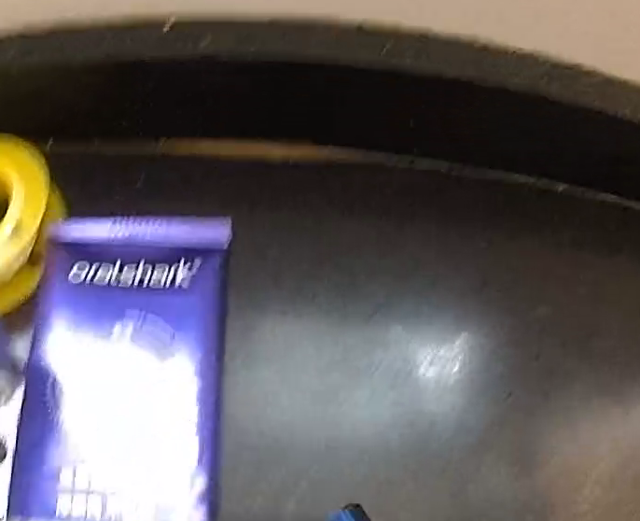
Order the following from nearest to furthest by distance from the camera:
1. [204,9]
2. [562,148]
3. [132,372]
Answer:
[132,372]
[204,9]
[562,148]

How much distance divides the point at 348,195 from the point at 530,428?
0.087 m

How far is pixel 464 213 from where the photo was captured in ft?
0.602

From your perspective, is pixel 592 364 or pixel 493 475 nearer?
pixel 493 475

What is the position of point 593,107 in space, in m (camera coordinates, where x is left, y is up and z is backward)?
(-0.087, 0.050, -0.160)

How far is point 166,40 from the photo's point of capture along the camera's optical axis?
152mm

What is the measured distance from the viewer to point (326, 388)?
14.9 centimetres

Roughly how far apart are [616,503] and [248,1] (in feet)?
0.566

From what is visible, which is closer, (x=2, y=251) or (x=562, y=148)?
(x=2, y=251)

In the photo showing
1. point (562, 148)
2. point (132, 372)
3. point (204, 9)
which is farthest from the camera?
point (562, 148)

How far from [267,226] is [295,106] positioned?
0.121 ft

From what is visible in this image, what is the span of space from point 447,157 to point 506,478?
0.314 feet

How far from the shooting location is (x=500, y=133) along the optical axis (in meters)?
0.168

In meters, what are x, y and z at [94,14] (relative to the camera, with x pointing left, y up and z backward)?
(0.058, 0.073, -0.145)

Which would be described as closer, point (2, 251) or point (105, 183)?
point (2, 251)

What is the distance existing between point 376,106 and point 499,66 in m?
0.041

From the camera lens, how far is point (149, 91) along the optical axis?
15.7 centimetres

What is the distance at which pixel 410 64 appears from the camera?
0.511ft

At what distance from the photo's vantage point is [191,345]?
13.3 cm

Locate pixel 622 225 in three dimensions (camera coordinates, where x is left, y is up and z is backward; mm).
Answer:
(-114, 18, -193)

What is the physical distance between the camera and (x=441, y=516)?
0.446 feet

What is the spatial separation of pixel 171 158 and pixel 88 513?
11.4cm

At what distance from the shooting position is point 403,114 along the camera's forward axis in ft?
0.543
